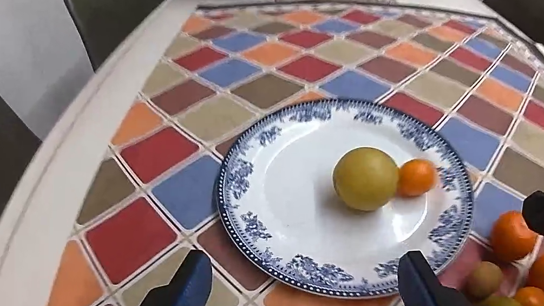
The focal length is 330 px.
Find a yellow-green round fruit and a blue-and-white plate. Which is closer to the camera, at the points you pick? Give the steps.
Yellow-green round fruit: at (367, 172), depth ≈ 23.3 cm
Blue-and-white plate: at (280, 207), depth ≈ 26.8 cm
Compare the depths: 23.3 < 26.8
Answer: yellow-green round fruit
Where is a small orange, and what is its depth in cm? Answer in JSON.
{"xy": [511, 238], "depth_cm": 21.4}
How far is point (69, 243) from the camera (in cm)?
23.8
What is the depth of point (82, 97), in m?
0.409
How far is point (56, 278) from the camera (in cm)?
21.2
